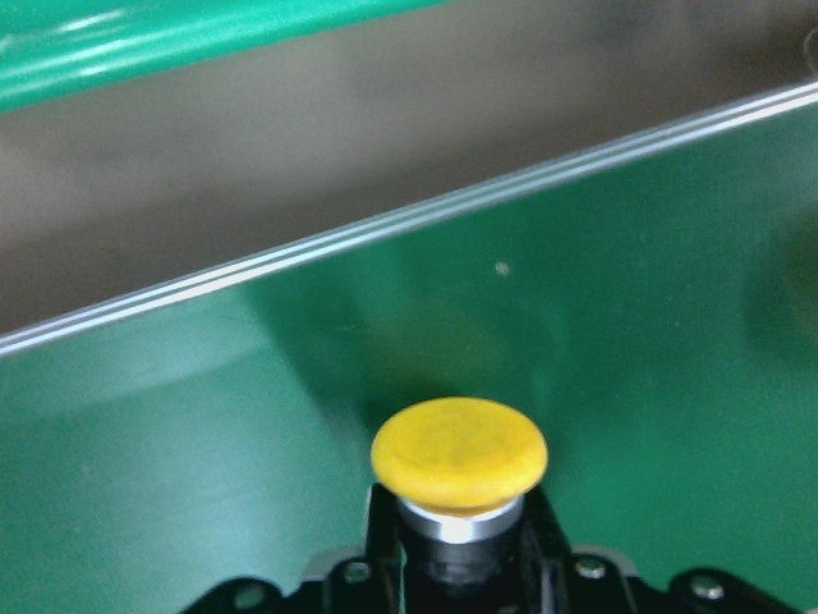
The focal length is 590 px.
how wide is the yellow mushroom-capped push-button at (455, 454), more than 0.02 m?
Yes
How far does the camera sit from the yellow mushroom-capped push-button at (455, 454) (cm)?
13.3 cm
